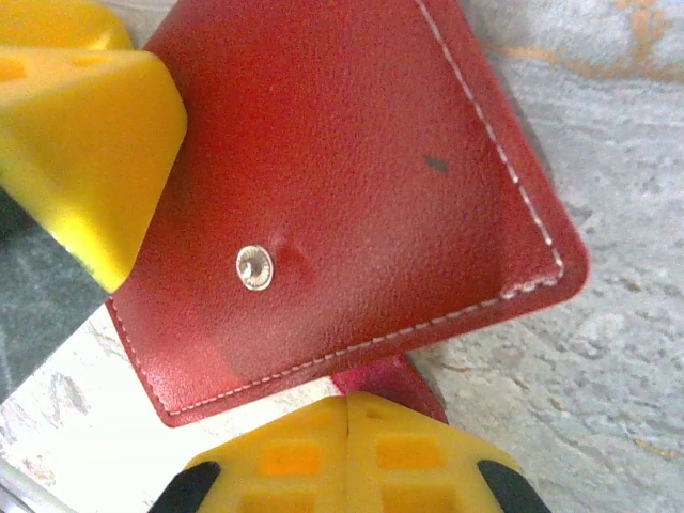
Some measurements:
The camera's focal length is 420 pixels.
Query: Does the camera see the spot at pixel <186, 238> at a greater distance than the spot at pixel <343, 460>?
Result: Yes
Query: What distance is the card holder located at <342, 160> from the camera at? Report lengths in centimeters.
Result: 7.1 centimeters
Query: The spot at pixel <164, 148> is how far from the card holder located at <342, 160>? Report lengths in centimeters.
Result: 3.5 centimeters
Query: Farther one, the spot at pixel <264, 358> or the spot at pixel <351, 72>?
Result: The spot at pixel <264, 358>
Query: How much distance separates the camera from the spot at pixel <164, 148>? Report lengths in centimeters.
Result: 7.8 centimeters
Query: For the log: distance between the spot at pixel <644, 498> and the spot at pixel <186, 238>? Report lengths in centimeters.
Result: 10.2 centimeters
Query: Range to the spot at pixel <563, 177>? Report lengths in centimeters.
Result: 6.6 centimeters
